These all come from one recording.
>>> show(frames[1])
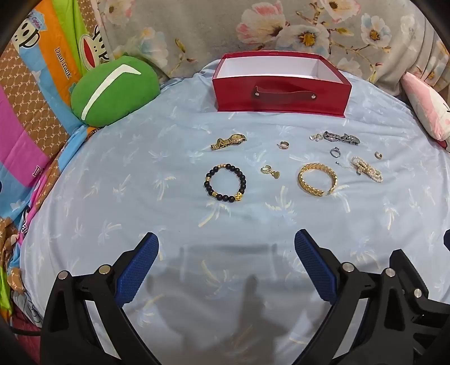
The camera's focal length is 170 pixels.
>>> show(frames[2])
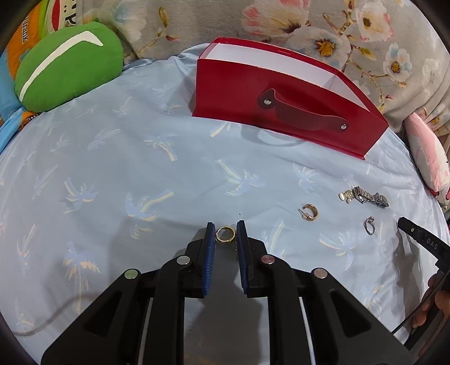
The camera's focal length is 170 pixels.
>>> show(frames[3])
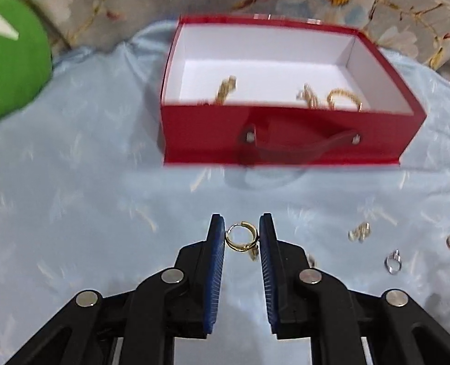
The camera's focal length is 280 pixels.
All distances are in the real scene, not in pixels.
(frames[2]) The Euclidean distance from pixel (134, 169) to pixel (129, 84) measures 26.3 cm.
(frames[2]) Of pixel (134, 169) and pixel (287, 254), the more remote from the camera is pixel (134, 169).
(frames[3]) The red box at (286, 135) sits 30.3 cm from the camera.
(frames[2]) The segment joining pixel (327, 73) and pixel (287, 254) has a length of 46.3 cm.
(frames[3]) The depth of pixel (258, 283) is 24.1 cm.
